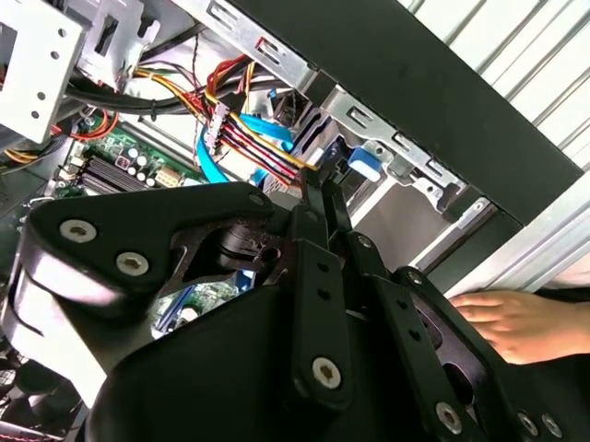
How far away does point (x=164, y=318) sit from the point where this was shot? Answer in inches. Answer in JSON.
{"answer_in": 17}

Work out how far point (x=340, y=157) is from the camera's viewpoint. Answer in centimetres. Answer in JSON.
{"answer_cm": 18}

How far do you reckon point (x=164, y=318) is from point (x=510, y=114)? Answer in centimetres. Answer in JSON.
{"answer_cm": 40}

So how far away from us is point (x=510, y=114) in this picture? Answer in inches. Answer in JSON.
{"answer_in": 6}

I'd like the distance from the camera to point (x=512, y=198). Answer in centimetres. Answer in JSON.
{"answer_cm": 17}

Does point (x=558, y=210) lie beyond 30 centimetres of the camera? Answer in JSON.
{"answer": true}

